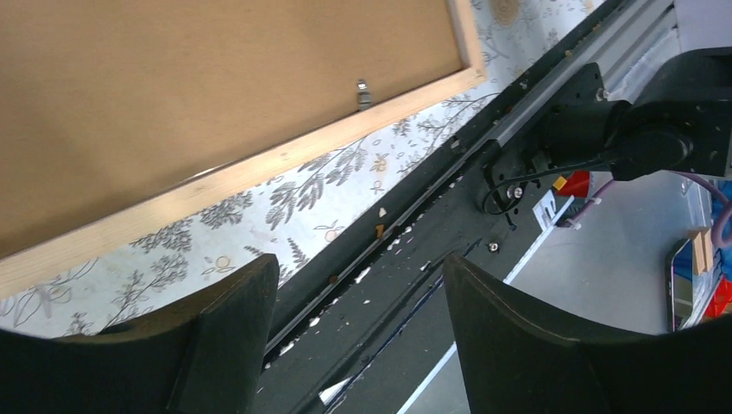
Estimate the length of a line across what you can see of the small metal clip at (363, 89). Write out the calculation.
Physical span ~ 2.0 cm
Endpoints: (363, 79), (365, 108)
Span in pixels = sqrt((365 - 363)**2 + (108 - 79)**2) = 29 px
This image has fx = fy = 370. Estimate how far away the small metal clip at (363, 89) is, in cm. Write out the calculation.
Distance from the camera = focal length * physical span / span in pixels = 370 * 2.0 / 29 = 25.5 cm
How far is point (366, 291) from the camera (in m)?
0.281
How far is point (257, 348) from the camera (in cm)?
11.9
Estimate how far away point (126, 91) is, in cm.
18.8
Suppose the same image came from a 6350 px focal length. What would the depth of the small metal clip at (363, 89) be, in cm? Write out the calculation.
Distance from the camera = focal length * physical span / span in pixels = 6350 * 2.0 / 29 = 437.9 cm
